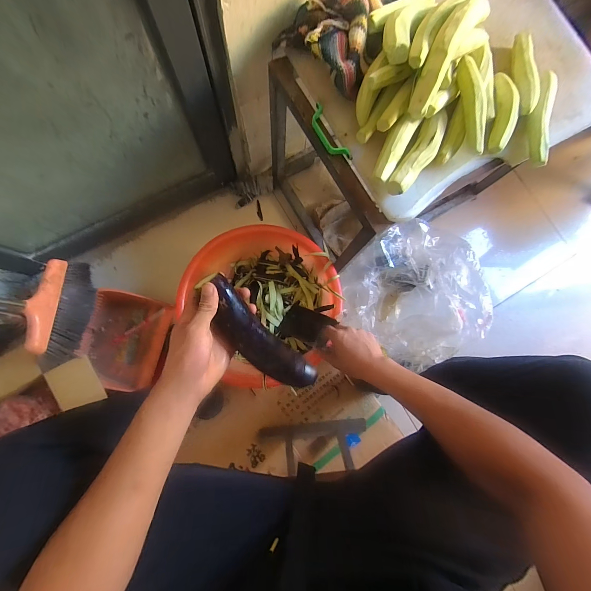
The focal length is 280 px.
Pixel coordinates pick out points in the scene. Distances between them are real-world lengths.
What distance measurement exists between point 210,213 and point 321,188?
1.273 ft

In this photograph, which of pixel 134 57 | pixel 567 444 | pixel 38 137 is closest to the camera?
pixel 567 444

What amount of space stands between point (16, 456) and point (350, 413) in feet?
2.397

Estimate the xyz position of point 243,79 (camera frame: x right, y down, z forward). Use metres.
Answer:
(-0.111, -0.457, 0.592)

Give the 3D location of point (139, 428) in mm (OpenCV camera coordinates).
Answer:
(-170, 145, 306)

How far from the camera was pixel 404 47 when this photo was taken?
0.432 metres

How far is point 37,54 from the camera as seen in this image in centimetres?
40.0

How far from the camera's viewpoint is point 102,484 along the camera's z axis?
0.294 metres

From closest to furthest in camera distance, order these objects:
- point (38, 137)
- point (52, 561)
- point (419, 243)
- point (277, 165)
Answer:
point (52, 561) → point (38, 137) → point (419, 243) → point (277, 165)

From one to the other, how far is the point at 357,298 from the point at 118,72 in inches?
26.96

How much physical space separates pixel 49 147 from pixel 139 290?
17.60 inches

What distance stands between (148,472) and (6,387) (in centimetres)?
67.0

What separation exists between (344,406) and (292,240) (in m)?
0.522

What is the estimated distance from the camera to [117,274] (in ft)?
2.896

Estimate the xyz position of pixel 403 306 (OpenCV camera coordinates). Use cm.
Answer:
(32.5, 3.4, 84.2)

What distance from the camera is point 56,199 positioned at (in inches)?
26.22

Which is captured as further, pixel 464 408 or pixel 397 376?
pixel 397 376

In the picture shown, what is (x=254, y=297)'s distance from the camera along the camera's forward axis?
0.830 m

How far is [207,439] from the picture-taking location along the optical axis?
2.626ft

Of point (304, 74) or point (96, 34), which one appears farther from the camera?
point (304, 74)

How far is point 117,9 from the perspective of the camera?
40.4 cm

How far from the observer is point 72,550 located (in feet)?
0.862

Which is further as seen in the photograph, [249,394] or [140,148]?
[249,394]
